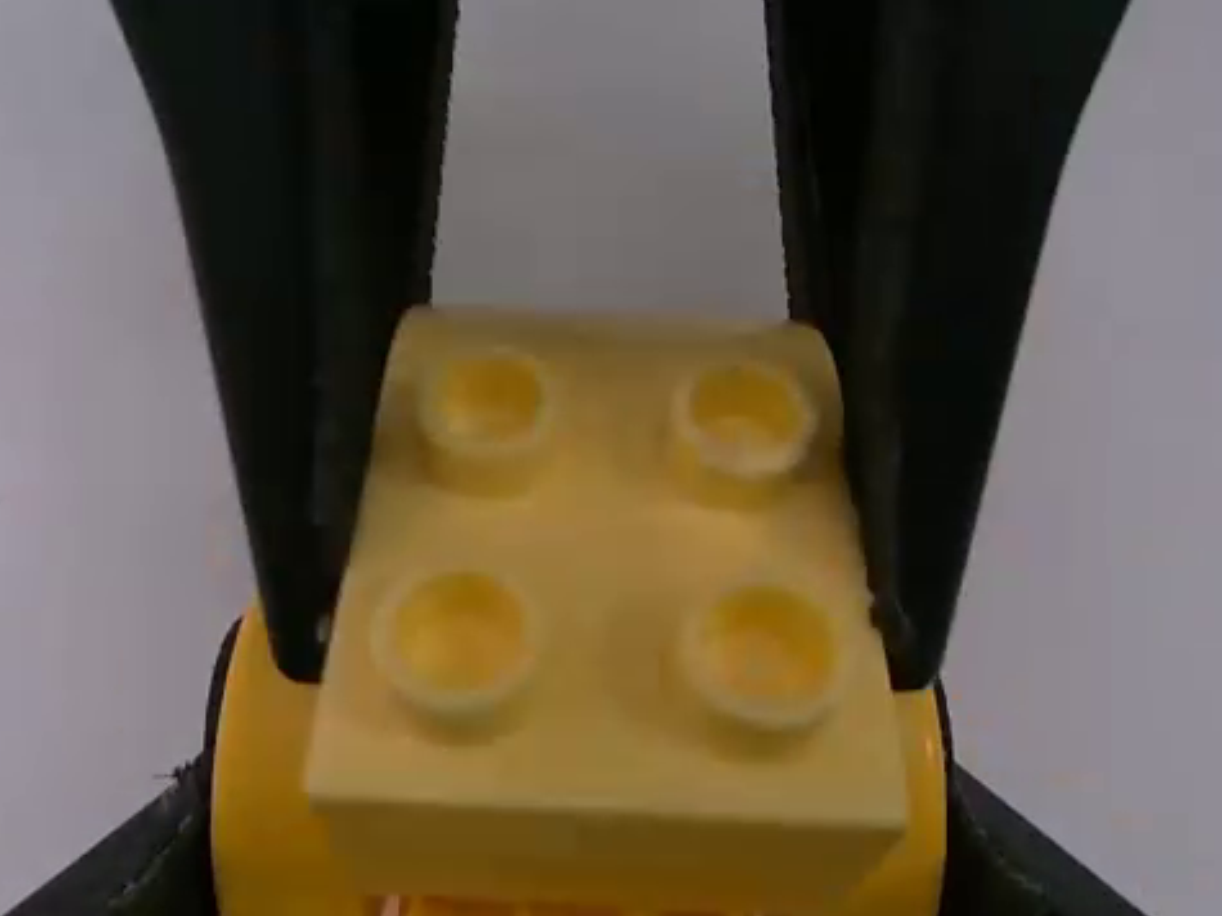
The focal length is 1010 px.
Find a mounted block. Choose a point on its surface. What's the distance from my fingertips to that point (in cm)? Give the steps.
Where the fingertips would meet: at (562, 816), depth: about 9.5 cm
Mounted block: at (605, 688), depth: about 5.8 cm
Forward = object depth - fingertip depth = 5.8 - 9.5 = -3.7 cm
Right of the fingertips: about 0.2 cm
Down from the fingertips: about -2.1 cm
Distance = sqrt(forward^2 + right^2 + down^2) = sqrt((-3.7)^2 + 0.2^2 + (-2.1)^2) = 4.3 cm
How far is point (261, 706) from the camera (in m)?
0.074
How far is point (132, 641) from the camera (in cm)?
11.5
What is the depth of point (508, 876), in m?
0.061
